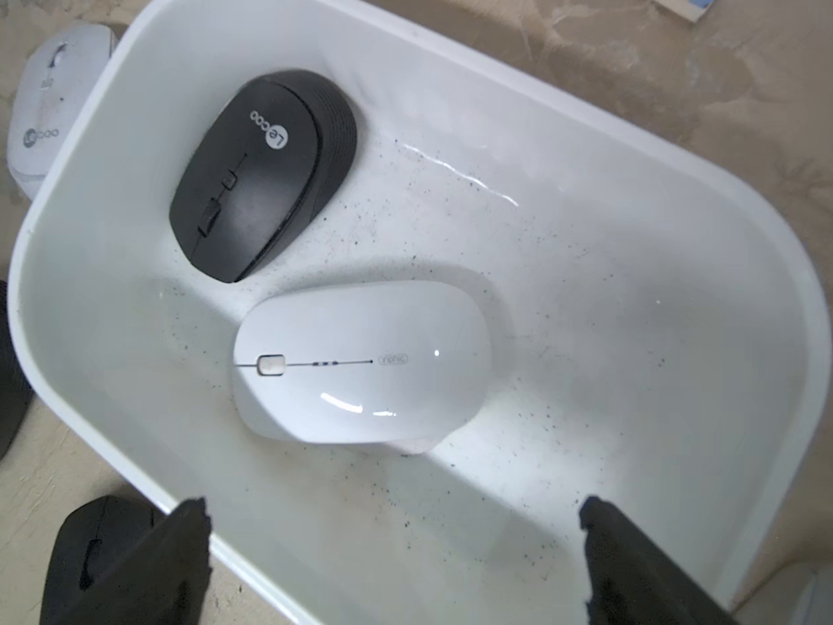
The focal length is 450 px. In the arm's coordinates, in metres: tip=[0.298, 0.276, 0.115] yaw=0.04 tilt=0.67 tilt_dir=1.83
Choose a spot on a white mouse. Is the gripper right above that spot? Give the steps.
White mouse: at (360, 364)
Going straight down, the gripper lands at: (438, 448)
Error right in the picture ≈ -0.028 m
Error up in the picture ≈ 0.033 m
Picture right, in the arm's axes = (cos(yaw), sin(yaw)) = (cos(0.04), sin(0.04)) = (0.999, 0.040)
Picture up, in the arm's axes = (-sin(yaw), cos(yaw)) = (-0.040, 0.999)
Move = error right · picture right + error up · picture up = -0.028 · (0.999, 0.040) + 0.033 · (-0.040, 0.999) = (-0.029, 0.032) m
Goal = tip + move = (0.298, 0.276) + (-0.029, 0.032) = (0.269, 0.308) m
Length of the move = √((-0.029)² + 0.032²) = 0.043 m
Lined up (within 0.02 m)? 0.043 ≥ 0.02, so no
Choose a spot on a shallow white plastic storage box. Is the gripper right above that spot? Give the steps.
Shallow white plastic storage box: at (640, 277)
Going straight down, the gripper lands at: (438, 448)
Error right in the picture ≈ 0.085 m
Error up in the picture ≈ 0.068 m
Picture right, in the arm's axes = (cos(yaw), sin(yaw)) = (cos(0.04), sin(0.04)) = (0.999, 0.040)
Picture up, in the arm's axes = (-sin(yaw), cos(yaw)) = (-0.040, 0.999)
Move = error right · picture right + error up · picture up = 0.085 · (0.999, 0.040) + 0.068 · (-0.040, 0.999) = (0.082, 0.071) m
Goal = tip + move = (0.298, 0.276) + (0.082, 0.071) = (0.380, 0.347) m
Length of the move = √(0.082² + 0.071²) = 0.108 m
Lined up (within 0.02 m)? 0.108 ≥ 0.02, so no
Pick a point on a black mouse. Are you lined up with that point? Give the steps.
Black mouse: at (267, 169)
Going straight down, the gripper lands at: (438, 448)
Error right in the picture ≈ -0.070 m
Error up in the picture ≈ 0.109 m
Picture right, in the arm's axes = (cos(yaw), sin(yaw)) = (cos(0.04), sin(0.04)) = (0.999, 0.040)
Picture up, in the arm's axes = (-sin(yaw), cos(yaw)) = (-0.040, 0.999)
Move = error right · picture right + error up · picture up = -0.070 · (0.999, 0.040) + 0.109 · (-0.040, 0.999) = (-0.074, 0.106) m
Goal = tip + move = (0.298, 0.276) + (-0.074, 0.106) = (0.224, 0.382) m
Length of the move = √((-0.074)² + 0.106²) = 0.129 m
Lined up (within 0.02 m)? 0.129 ≥ 0.02, so no
